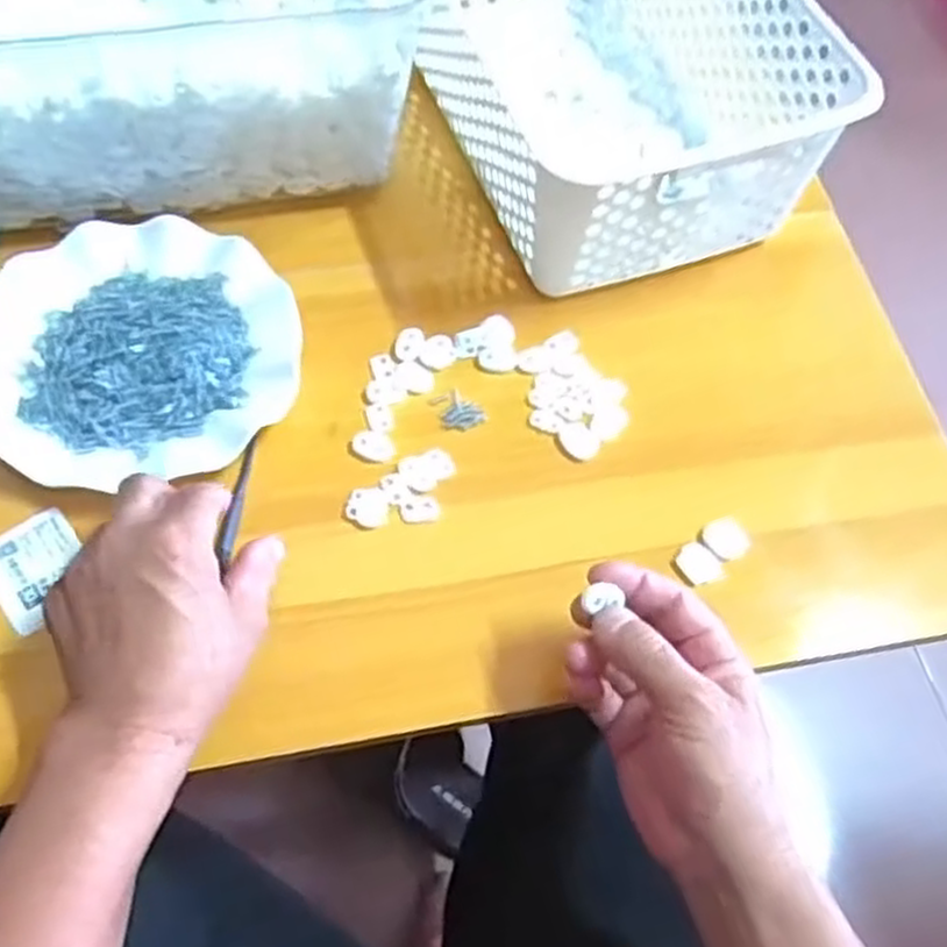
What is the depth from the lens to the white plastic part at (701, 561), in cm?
48.8
